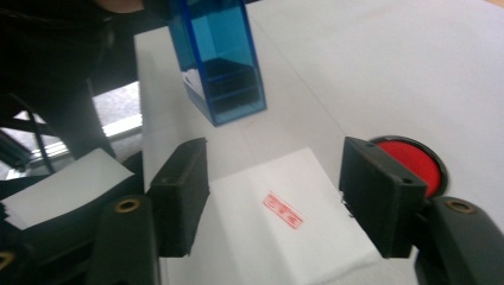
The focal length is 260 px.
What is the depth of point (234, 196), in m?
0.226
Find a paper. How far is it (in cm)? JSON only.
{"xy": [70, 188], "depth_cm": 28.0}
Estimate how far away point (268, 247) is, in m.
0.194
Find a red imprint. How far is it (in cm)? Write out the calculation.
Location: (271, 202)
Endpoints: (266, 196), (300, 225)
Apparent span = √((300 - 266)² + (225 - 196)²) = 45 px
Actual span ≈ 3.6 cm
Depth = focal length · actual span / apparent span = 260 · 3.6 / 45 = 20.8 cm
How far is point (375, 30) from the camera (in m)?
0.357
